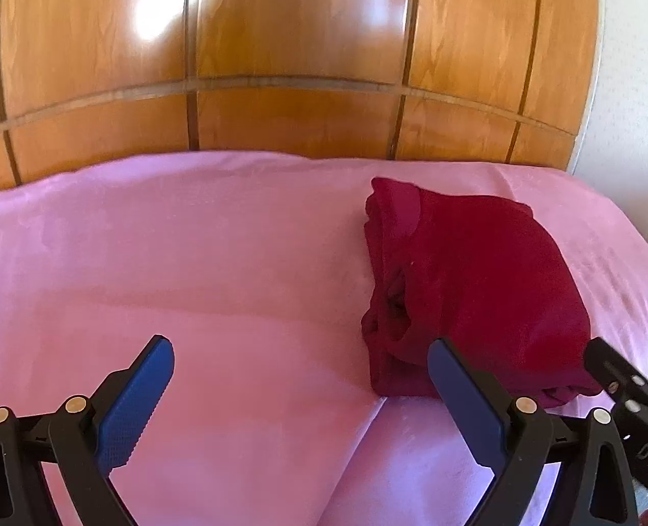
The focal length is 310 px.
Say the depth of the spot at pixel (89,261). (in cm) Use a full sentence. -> Seen from the camera, the spot at pixel (89,261) lies at a depth of 25.9cm.
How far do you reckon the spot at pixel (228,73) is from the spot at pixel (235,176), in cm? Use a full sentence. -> Between the spot at pixel (228,73) and the spot at pixel (235,176), the distance is 18.0cm.
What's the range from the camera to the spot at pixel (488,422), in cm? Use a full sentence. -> In camera coordinates, the spot at pixel (488,422) has a depth of 6.7cm.
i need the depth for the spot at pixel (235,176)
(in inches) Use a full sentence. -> The camera sees the spot at pixel (235,176) at a depth of 16.6in.
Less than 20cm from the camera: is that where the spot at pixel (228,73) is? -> No
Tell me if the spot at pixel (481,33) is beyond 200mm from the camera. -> Yes
